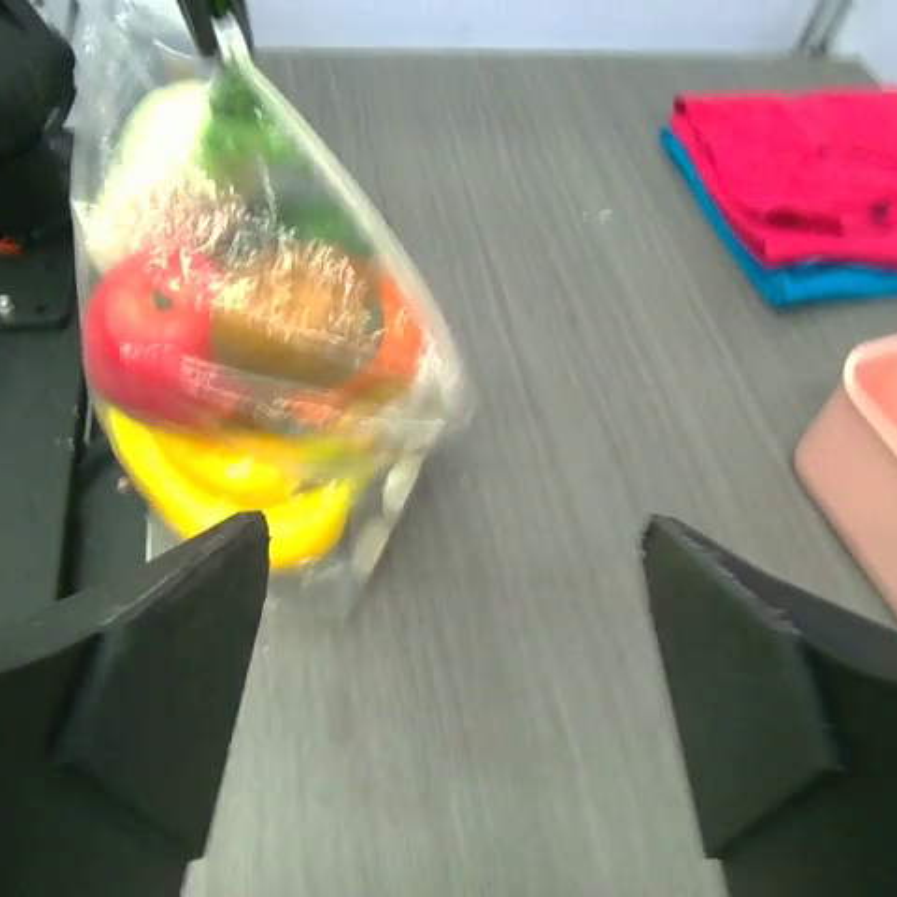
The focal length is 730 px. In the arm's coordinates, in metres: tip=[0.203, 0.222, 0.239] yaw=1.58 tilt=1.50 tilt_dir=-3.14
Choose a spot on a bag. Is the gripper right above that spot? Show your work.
Bag: at (249, 318)
Spot straight below the gripper: (391, 778)
Error right in the image ~ -0.070 m
Error up in the image ~ 0.125 m
Image right, in the arm's axes = (cos(yaw), sin(yaw)) = (cos(1.58), sin(1.58)) = (-0.009, 1.000)
Image up, in the arm's axes = (-sin(yaw), cos(yaw)) = (-1.000, -0.009)
Move = error right * image right + error up * image up = -0.070 * (-0.009, 1.000) + 0.125 * (-1.000, -0.009) = (-0.124, -0.071) m
Goal = tip + move = (0.203, 0.222) + (-0.124, -0.071) = (0.079, 0.151) m
Length of the move = sqrt((-0.124)**2 + (-0.071)**2) = 0.143 m
Lined up (within 0.02 m)? 0.143 >= 0.02, so no
